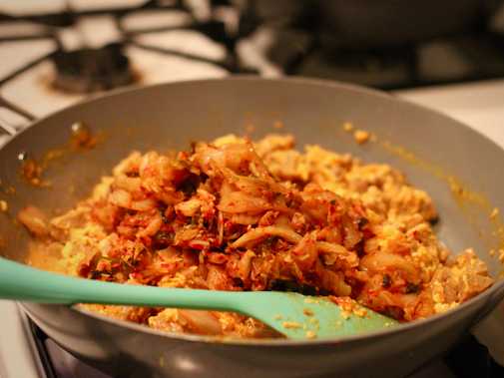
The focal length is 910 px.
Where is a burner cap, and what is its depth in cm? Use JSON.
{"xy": [92, 69], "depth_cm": 76.3}
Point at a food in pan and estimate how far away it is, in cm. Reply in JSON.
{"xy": [258, 234], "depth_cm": 48.8}
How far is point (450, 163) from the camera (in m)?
0.59
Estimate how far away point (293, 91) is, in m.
0.63
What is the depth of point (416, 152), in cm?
60.9
